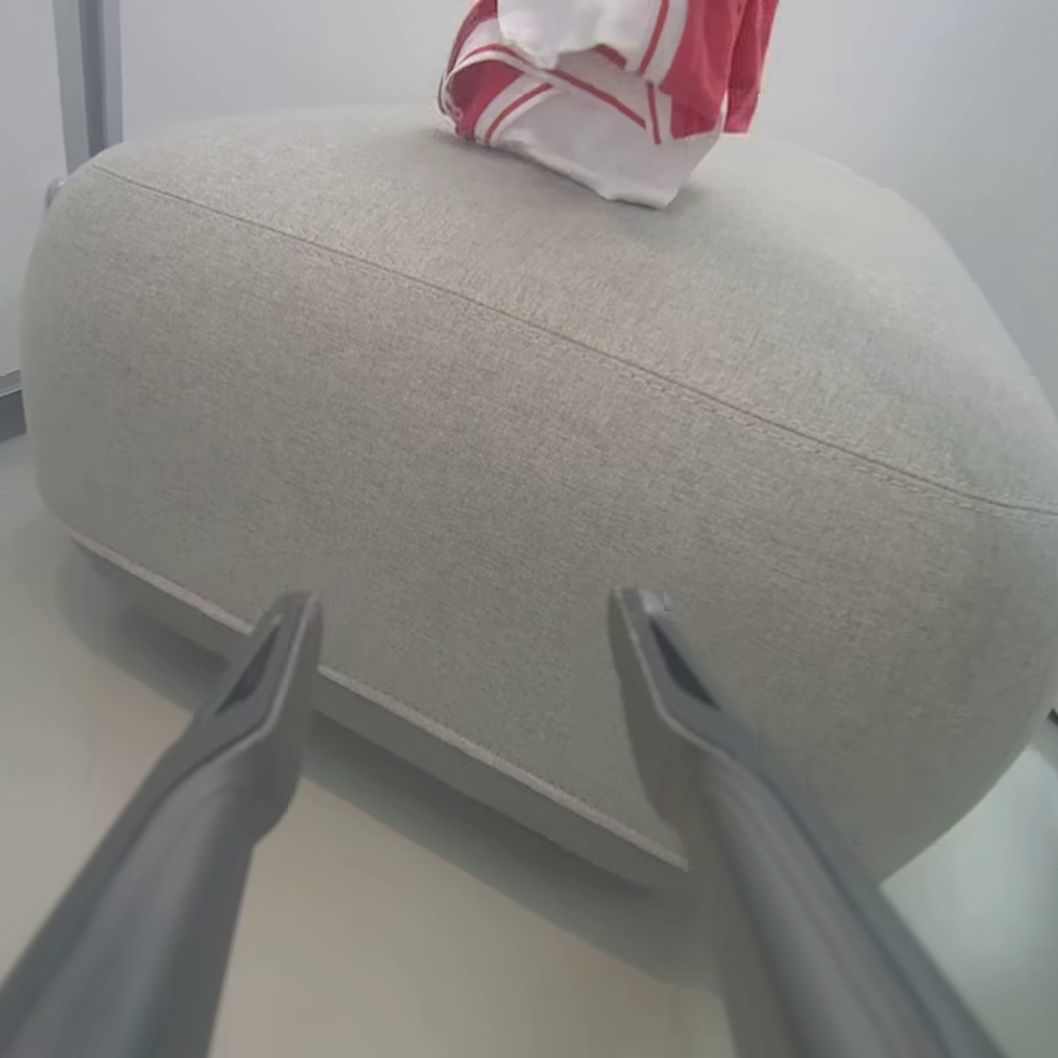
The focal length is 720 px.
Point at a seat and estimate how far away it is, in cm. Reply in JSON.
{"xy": [566, 410], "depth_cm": 28.5}
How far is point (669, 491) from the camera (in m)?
0.28
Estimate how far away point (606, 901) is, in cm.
44.7
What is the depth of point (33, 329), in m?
0.39
